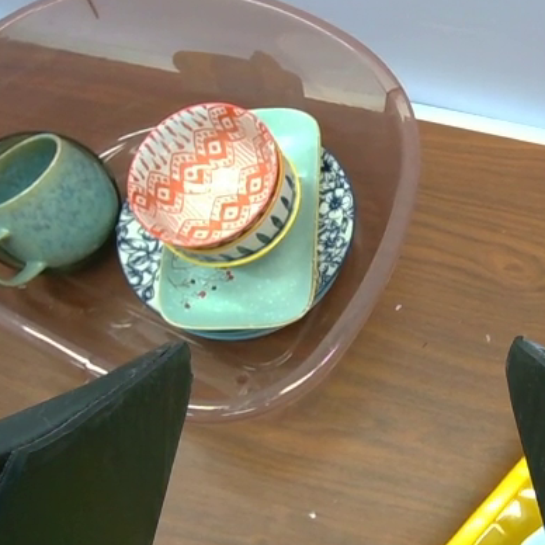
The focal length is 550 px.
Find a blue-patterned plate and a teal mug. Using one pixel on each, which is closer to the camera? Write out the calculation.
Blue-patterned plate: pixel (139, 252), depth ~ 49.7 cm
Teal mug: pixel (42, 200), depth ~ 44.2 cm
Depths: 44.2 < 49.7
Closer to the camera: teal mug
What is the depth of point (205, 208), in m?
0.45
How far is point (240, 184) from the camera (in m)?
0.45
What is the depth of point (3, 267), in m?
0.49
